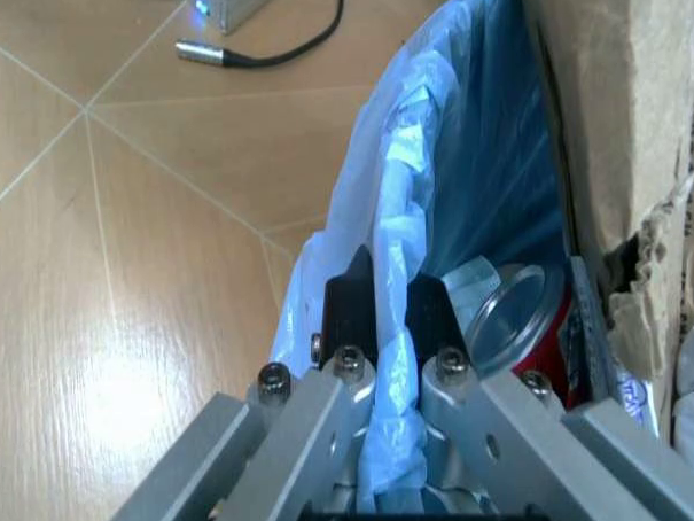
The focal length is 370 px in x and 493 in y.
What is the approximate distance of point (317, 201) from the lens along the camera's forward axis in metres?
0.426

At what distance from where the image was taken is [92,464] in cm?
28.0

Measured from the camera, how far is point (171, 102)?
1.332 feet

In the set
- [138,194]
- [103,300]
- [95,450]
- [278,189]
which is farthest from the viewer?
[278,189]

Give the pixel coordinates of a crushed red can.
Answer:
[532,335]

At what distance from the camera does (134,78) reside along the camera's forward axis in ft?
1.317

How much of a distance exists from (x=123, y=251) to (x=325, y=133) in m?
0.243

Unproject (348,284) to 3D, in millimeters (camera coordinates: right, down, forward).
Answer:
(1, 6, 121)

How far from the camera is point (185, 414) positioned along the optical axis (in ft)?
1.020

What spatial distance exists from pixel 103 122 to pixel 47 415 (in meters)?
0.214

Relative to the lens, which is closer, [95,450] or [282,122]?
[95,450]

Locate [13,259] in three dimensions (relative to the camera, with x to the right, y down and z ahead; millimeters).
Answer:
(-276, 0, 308)

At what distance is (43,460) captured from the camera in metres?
0.272

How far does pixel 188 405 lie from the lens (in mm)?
314

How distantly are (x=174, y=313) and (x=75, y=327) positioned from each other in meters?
0.076

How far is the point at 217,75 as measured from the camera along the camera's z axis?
1.442 feet

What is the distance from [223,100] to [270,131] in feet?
0.193

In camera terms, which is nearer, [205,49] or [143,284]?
[143,284]
